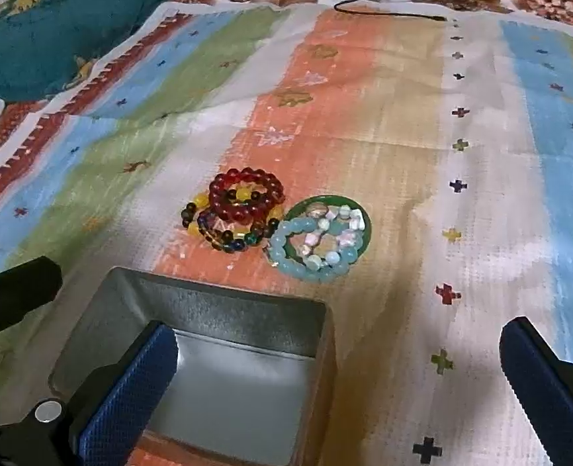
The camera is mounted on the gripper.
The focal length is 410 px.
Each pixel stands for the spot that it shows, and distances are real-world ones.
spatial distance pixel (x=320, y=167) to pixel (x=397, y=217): 0.09 metres
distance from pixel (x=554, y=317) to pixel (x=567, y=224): 0.10 metres
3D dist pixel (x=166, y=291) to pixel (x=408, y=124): 0.30 metres
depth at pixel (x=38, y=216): 0.39 metres
